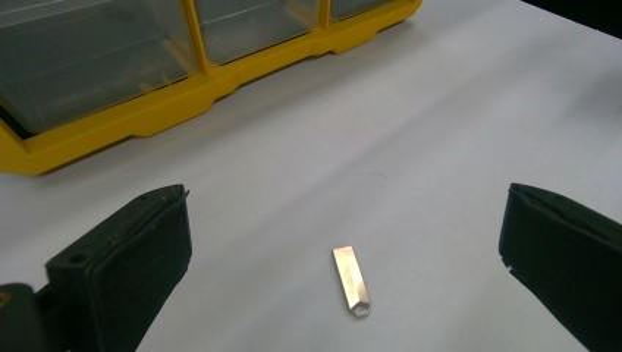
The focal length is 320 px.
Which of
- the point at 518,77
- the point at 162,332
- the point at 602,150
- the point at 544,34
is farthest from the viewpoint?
the point at 544,34

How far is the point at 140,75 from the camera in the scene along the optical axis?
21.1cm

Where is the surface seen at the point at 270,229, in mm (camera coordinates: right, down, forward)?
(-24, 32, 191)

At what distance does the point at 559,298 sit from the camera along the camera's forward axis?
7.1 cm

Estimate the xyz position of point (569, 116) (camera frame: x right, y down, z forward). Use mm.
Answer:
(226, -52, 276)

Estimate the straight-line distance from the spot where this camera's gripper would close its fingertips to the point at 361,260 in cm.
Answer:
8.2

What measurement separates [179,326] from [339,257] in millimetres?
89

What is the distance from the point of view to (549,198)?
0.249ft

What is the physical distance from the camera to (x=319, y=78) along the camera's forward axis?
28.6 cm

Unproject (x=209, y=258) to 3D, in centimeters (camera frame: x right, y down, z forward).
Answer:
(-5.7, 4.6, 17.7)

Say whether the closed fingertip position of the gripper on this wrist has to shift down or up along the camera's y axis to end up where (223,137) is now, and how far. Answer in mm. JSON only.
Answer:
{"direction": "up", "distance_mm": 36}

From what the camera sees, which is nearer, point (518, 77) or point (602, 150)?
point (602, 150)

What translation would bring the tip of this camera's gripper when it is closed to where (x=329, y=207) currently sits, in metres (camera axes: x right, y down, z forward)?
(0.002, 0.012, 0.090)

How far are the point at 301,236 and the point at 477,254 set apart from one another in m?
0.11

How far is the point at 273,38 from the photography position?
10.46 inches

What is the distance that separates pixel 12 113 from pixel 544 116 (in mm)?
383

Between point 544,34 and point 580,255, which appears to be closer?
point 580,255

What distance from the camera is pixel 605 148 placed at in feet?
0.83

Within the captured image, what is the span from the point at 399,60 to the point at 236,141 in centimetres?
18.5

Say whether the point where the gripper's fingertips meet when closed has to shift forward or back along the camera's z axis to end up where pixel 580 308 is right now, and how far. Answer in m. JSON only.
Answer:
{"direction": "back", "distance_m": 0.046}

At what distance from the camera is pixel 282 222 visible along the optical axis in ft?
0.64

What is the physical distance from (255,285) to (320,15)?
0.23 metres

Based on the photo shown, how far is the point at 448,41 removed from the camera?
34.2cm

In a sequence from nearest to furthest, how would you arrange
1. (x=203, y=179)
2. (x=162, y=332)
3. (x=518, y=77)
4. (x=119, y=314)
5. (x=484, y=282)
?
1. (x=119, y=314)
2. (x=162, y=332)
3. (x=484, y=282)
4. (x=203, y=179)
5. (x=518, y=77)

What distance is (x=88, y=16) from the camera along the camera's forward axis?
172 millimetres

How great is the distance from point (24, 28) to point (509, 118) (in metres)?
0.33
